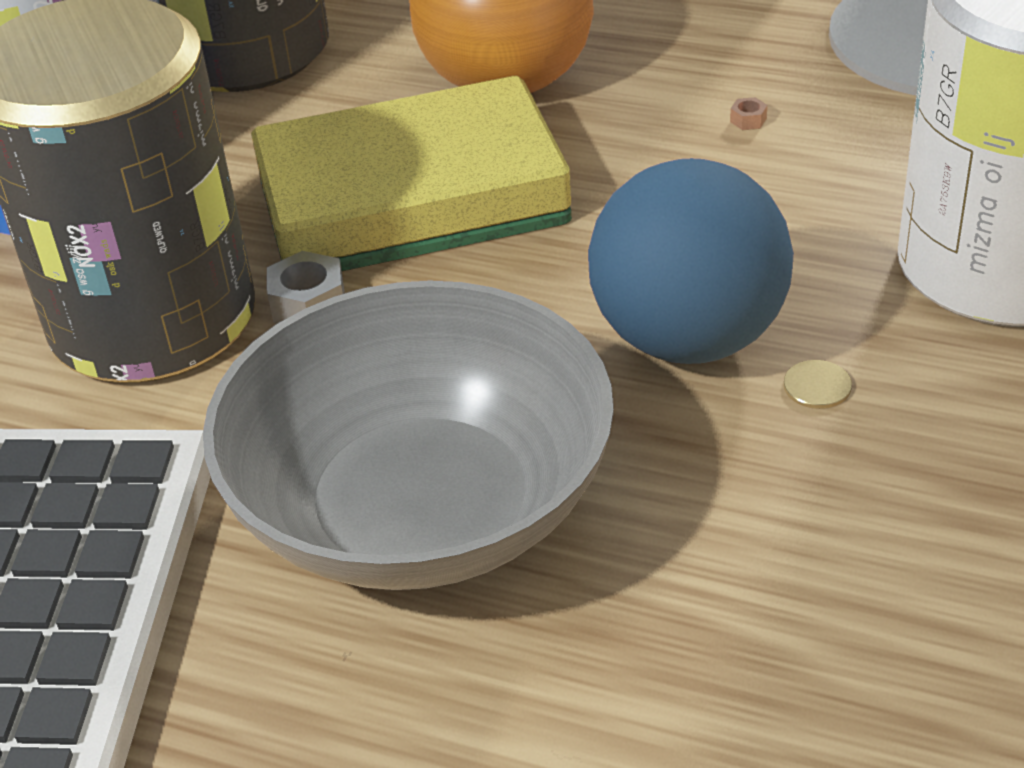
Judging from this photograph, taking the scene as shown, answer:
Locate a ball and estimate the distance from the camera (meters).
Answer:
(690,261), 0.488 meters

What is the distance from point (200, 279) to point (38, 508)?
0.308ft

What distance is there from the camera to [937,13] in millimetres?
488

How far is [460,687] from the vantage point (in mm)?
441

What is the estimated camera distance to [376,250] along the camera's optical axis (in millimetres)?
582

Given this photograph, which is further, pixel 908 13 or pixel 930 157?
pixel 908 13

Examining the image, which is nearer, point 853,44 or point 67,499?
point 67,499

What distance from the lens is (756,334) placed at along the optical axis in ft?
1.67

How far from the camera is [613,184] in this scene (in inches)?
24.15

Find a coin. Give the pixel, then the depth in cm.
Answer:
(817, 384), 52.0 cm

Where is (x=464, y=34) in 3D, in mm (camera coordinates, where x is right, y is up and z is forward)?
(-18, 136, 622)

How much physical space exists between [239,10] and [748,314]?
0.27 m

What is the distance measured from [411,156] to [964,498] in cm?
23.7

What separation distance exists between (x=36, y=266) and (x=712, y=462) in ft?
0.74

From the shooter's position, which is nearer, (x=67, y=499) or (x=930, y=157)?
(x=67, y=499)

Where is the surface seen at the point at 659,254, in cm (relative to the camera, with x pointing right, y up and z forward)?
(4.5, 4.0, 49.1)

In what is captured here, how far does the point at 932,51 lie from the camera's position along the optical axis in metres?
0.50

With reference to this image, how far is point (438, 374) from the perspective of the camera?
51.9 cm

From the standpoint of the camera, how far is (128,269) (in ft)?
1.67
